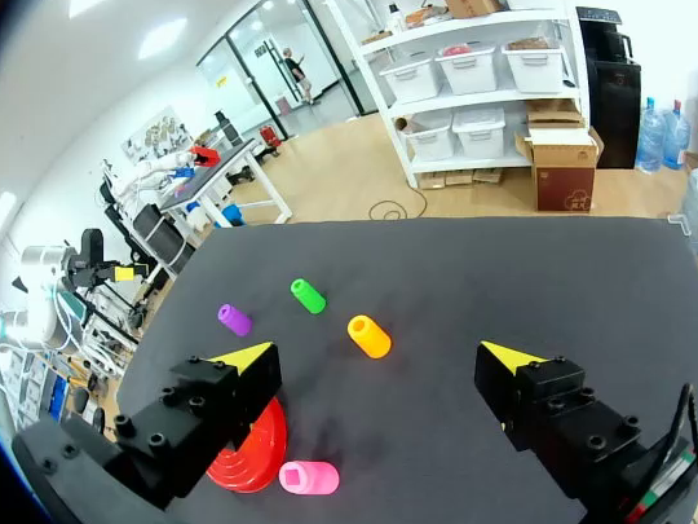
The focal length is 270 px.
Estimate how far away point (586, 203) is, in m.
1.256
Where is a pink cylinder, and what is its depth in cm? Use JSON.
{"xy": [300, 476], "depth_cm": 17.8}
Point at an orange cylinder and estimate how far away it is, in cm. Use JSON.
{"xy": [371, 338], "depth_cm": 29.1}
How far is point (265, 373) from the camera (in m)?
0.102
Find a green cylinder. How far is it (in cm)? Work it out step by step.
Pixel: (303, 291)
Opposite edges: (293, 281), (322, 310)
Apparent size = sqrt((322 - 293)^2 + (310 - 281)^2) = 41 px
Physical size: about 5.9 cm
Distance from the camera = focal length * physical size / apparent size = 270 * 5.9 / 41 = 38.9 cm
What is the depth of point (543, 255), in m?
0.313
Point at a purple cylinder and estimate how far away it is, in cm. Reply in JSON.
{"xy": [239, 324], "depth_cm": 40.2}
